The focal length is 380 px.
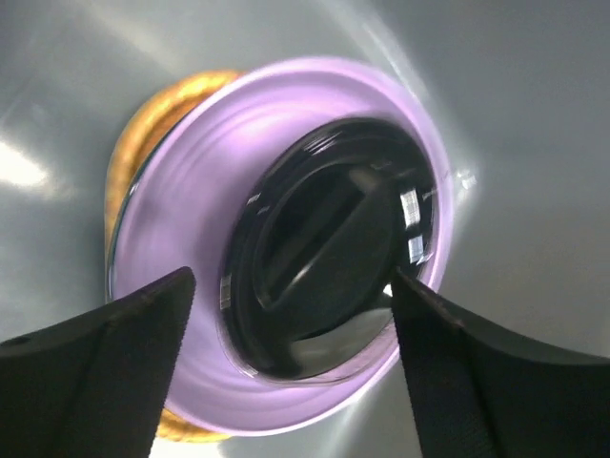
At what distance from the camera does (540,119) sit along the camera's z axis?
0.247m

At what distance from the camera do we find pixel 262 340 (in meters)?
0.178

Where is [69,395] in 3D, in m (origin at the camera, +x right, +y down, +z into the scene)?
(-0.046, 0.032, 0.073)

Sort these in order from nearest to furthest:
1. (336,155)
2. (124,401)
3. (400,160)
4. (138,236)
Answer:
(124,401), (138,236), (336,155), (400,160)

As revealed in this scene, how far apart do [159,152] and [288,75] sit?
2.55 inches

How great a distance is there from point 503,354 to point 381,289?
0.148 meters

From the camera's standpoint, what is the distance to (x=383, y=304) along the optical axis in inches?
8.63

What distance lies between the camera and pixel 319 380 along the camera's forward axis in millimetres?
206

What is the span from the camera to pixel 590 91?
8.29 inches

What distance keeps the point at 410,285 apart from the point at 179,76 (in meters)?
0.155

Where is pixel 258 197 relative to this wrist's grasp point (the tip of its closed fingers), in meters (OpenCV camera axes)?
(-0.014, -0.032, 0.014)

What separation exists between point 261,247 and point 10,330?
0.122 meters

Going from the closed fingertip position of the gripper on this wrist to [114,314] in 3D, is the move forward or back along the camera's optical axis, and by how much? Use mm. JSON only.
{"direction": "back", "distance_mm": 54}

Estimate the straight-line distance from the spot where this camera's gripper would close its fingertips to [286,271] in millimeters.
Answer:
31

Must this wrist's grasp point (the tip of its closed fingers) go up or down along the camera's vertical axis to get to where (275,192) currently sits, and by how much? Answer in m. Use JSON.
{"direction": "up", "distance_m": 0.035}

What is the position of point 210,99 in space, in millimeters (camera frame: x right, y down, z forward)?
(-39, -54, 152)

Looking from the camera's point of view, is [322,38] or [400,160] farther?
[322,38]

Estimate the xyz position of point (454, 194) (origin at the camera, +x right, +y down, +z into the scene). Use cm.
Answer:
(12.8, -3.3, 32.1)

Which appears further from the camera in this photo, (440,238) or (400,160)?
(440,238)

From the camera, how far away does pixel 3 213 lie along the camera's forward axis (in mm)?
162

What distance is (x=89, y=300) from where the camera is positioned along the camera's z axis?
0.610ft

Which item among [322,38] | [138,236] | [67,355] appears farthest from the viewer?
[322,38]

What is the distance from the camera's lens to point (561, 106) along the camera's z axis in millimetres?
229

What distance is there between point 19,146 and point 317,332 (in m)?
0.163

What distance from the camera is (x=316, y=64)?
0.168 meters

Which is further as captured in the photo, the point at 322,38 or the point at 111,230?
the point at 322,38

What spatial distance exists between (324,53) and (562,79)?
0.459 ft
